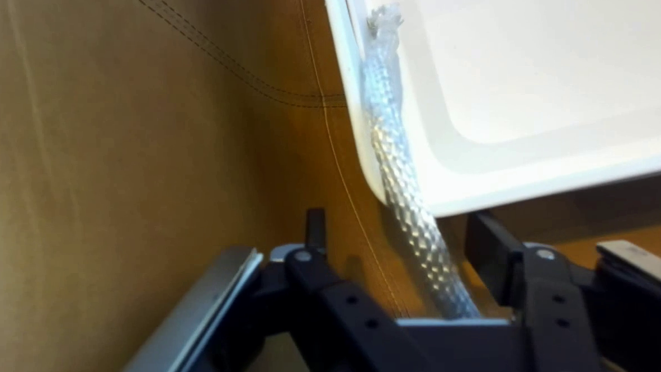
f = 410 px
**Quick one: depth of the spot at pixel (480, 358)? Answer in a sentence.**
Relative to the camera, the spot at pixel (480, 358) sits at a depth of 8.3 cm.

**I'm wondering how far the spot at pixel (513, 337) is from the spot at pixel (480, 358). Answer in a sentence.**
The spot at pixel (513, 337) lies at a distance from the spot at pixel (480, 358) of about 1.1 cm.

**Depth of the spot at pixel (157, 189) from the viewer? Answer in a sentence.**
From the lens, the spot at pixel (157, 189) is about 15.0 cm away.

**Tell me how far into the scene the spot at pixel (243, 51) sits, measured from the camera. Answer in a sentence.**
The depth of the spot at pixel (243, 51) is 28.6 cm.

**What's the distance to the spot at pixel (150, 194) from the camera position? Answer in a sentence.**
Seen from the camera, the spot at pixel (150, 194) lies at a depth of 14.5 cm.

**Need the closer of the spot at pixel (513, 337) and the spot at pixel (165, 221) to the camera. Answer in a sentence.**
Weighing the spot at pixel (513, 337) against the spot at pixel (165, 221) for camera distance, the nearer is the spot at pixel (513, 337).

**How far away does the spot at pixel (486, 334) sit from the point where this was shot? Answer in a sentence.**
Along the camera's viewing axis, the spot at pixel (486, 334) is 9.0 cm out.

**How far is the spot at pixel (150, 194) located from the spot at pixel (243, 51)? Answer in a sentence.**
As the crow flies, the spot at pixel (150, 194) to the spot at pixel (243, 51) is 17.1 cm.

